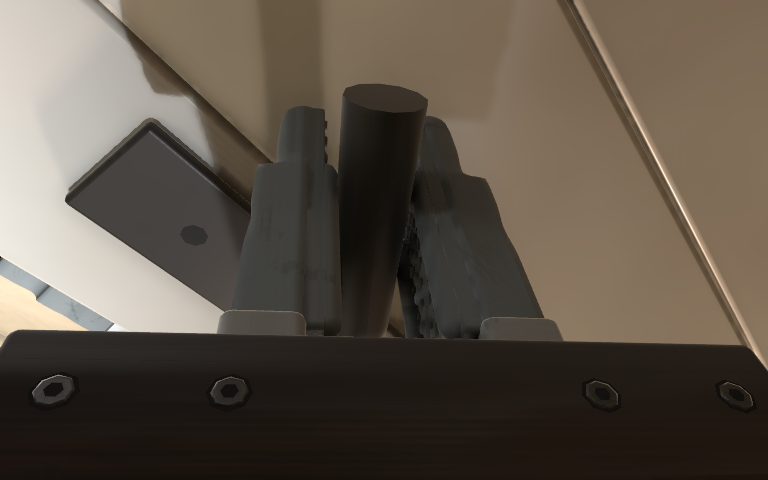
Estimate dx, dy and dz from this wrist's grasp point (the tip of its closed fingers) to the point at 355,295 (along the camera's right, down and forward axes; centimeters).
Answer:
(0.0, 3.5, -2.7)

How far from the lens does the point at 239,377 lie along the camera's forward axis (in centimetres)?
6.2

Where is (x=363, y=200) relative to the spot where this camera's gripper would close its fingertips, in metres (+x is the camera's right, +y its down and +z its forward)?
(0.002, 0.014, -0.040)

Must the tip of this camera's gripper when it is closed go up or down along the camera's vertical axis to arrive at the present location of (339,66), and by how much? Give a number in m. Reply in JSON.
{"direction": "up", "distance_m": 0.027}

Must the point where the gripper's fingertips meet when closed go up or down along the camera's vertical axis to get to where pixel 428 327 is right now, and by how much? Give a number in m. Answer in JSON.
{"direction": "down", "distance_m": 0.040}

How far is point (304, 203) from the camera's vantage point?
0.106 meters

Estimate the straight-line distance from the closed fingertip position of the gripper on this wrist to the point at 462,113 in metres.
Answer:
0.038

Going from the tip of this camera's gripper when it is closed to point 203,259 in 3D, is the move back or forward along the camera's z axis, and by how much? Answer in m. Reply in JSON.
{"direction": "forward", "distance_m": 0.040}

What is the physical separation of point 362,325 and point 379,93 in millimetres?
53

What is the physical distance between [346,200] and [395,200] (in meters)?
0.010

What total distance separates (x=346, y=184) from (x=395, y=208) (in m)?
0.011

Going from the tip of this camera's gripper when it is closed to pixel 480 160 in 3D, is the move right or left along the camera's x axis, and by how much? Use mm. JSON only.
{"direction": "right", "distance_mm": 37}

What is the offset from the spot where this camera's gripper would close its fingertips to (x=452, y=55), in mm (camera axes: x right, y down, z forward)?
(25, -30, 6)

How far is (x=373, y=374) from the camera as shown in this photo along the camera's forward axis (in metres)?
0.065

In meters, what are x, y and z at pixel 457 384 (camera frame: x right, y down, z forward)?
(0.009, 0.017, 0.065)

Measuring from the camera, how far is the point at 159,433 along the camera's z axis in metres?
0.056

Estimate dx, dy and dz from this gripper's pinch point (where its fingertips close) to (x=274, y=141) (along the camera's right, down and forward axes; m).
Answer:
(-0.027, -0.008, 0.019)

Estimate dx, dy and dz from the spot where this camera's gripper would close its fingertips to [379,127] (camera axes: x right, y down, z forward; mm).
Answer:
(5, 2, -49)

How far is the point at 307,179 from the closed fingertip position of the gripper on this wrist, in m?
0.041

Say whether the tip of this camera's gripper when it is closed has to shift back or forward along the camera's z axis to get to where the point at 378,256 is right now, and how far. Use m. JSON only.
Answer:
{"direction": "back", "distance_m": 0.032}
